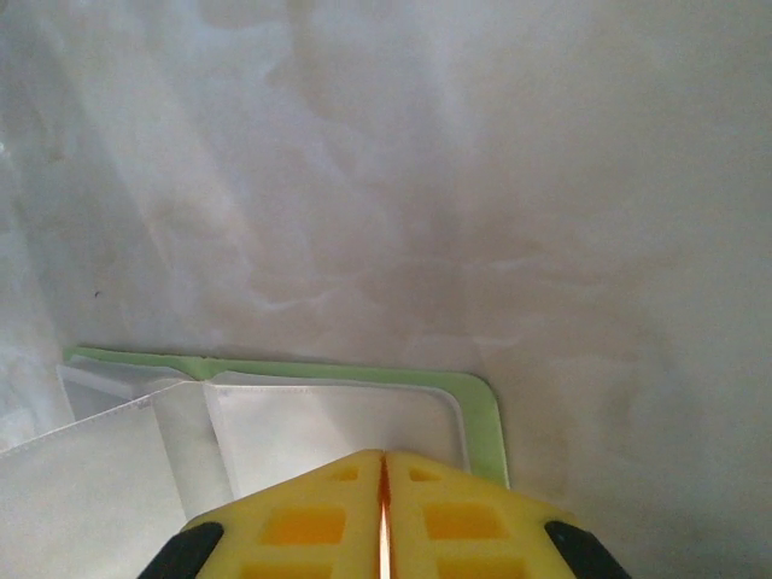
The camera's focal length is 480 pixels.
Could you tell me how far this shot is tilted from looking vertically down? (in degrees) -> 36
